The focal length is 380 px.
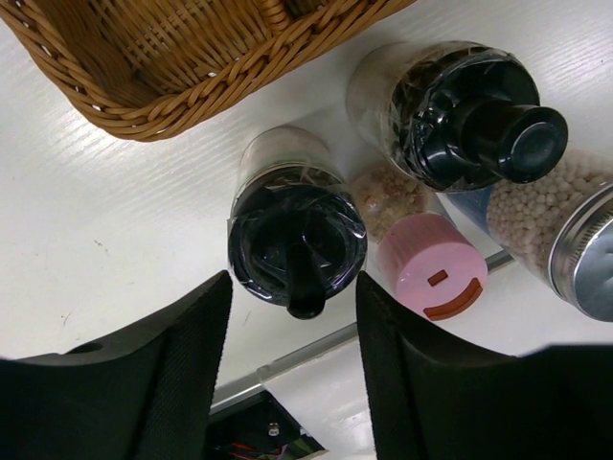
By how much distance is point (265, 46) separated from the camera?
172 mm

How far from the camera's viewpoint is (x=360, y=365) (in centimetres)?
34.3

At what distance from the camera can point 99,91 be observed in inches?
6.77

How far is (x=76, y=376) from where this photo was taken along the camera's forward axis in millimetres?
50

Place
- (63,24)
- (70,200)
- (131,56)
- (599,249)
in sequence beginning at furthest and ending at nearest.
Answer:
(70,200), (131,56), (63,24), (599,249)

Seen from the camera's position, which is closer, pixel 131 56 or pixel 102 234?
pixel 131 56

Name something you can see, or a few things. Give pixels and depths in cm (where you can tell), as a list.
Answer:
- woven wicker basket (192, 91): 17.6 cm
- black-capped clear shaker bottle (297, 240)

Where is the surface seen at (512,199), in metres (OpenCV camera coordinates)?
(0.092, -0.015, 0.166)

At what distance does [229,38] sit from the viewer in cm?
21.5

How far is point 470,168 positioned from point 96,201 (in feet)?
0.773

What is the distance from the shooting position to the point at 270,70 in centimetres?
17.4

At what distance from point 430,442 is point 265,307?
25.4 cm

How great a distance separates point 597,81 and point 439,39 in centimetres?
11.7

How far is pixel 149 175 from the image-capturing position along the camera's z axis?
252 mm

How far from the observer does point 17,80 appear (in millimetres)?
219

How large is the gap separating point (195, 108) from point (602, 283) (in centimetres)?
18.4

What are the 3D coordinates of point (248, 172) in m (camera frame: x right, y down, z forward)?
(-0.030, -0.032, 0.194)

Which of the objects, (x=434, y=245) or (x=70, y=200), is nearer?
(x=434, y=245)
